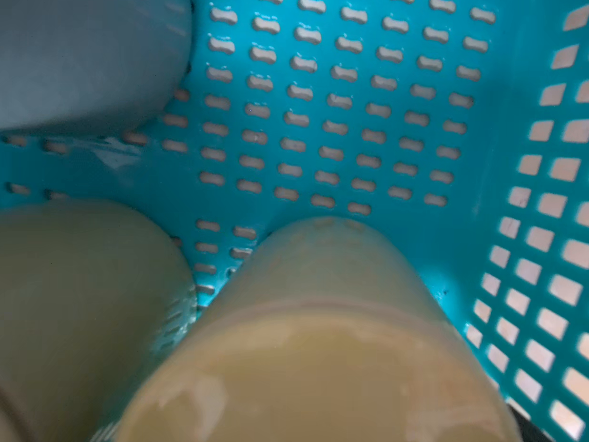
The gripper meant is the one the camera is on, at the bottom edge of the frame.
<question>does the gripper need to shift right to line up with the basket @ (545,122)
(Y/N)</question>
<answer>Y</answer>
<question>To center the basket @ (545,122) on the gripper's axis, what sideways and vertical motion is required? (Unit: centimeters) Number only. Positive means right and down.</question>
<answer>(7.6, -7.5)</answer>
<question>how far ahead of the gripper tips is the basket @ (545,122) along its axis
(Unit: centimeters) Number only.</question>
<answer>6.0</answer>
